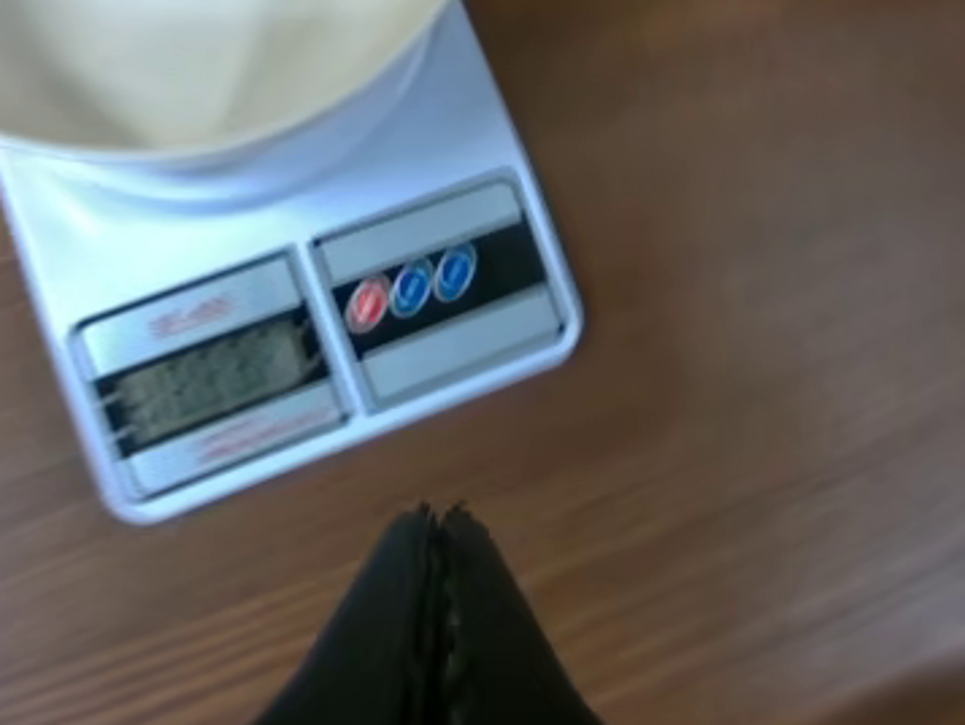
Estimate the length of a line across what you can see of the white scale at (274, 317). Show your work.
Real span ≈ 15.5 cm
Edge pixels: (50, 344), (534, 174)
Span in the image = sqrt((534 - 50)^2 + (344 - 174)^2) = 513 px
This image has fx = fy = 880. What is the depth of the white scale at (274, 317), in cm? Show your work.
Depth = focal length * real span / span in the image = 880 * 15.5 / 513 = 26.6 cm
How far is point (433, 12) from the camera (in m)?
0.195
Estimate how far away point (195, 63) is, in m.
0.258
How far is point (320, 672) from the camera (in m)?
0.062
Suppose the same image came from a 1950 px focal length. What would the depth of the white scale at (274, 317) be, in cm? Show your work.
Depth = focal length * real span / span in the image = 1950 * 15.5 / 513 = 58.9 cm
